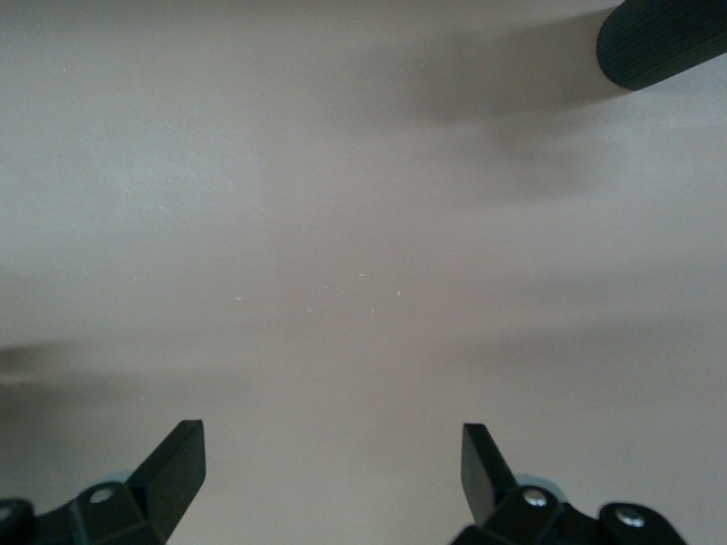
Operator: displacement to the black cylinder, fingertip origin, gripper axes
Give it in metres. Round it. Use signs: + is right and down and forward.
Robot: 0.26, -0.24, 0.25
